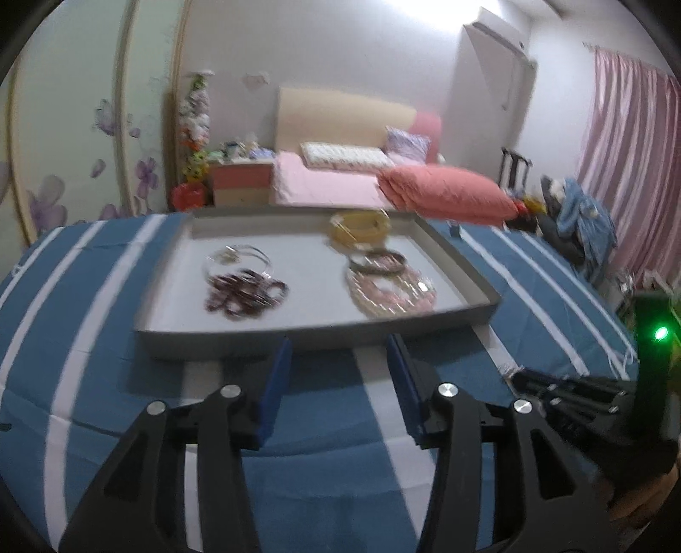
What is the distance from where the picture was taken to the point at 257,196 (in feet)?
5.993

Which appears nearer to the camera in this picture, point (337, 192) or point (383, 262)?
point (383, 262)

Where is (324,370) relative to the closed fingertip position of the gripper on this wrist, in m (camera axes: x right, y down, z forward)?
(-0.011, 0.034, 0.054)

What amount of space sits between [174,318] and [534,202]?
99.83 inches

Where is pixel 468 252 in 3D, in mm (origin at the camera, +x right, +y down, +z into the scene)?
(207, -40, 383)

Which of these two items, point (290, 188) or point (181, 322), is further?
point (290, 188)

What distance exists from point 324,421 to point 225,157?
1.991 metres

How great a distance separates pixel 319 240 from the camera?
33.1cm

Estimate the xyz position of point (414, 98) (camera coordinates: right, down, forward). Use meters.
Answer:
(0.676, -1.629, 1.893)

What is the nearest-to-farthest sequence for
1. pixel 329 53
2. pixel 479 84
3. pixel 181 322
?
pixel 181 322 → pixel 329 53 → pixel 479 84

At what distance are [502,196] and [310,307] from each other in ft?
4.671

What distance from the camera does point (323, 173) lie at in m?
1.621

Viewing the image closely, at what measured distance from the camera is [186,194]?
1580 millimetres

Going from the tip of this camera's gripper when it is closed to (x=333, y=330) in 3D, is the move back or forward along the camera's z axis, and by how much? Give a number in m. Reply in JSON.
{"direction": "forward", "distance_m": 0.049}

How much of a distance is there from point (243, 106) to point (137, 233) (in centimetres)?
194.2

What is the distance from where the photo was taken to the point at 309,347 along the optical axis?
0.609 ft

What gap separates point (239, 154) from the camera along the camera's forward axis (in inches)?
67.30

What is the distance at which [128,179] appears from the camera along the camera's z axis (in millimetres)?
1030

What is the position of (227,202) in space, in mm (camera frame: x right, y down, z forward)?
(-854, -572, 1797)

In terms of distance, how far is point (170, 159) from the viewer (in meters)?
1.636

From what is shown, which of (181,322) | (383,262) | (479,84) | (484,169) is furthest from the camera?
(484,169)

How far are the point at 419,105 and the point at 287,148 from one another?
4.182ft

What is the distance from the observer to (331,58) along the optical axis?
1.558m

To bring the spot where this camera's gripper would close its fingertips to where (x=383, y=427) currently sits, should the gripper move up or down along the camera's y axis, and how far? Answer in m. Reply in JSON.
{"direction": "down", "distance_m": 0.066}

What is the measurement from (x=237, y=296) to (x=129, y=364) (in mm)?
117

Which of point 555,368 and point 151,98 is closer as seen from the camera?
point 555,368

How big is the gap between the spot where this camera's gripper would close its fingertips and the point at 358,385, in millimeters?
66
